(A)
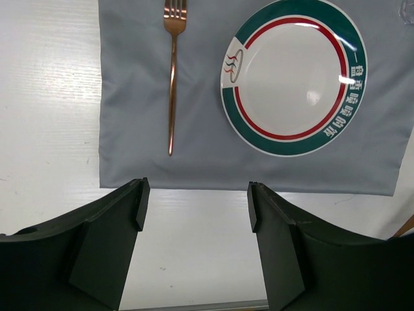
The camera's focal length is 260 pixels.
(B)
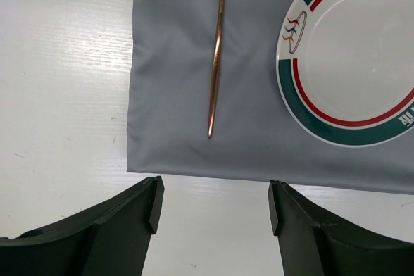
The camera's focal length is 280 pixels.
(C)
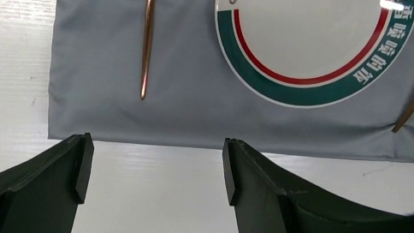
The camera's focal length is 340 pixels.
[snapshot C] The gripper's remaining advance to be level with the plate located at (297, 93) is 151 mm.
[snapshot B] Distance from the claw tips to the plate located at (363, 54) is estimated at 251 mm.
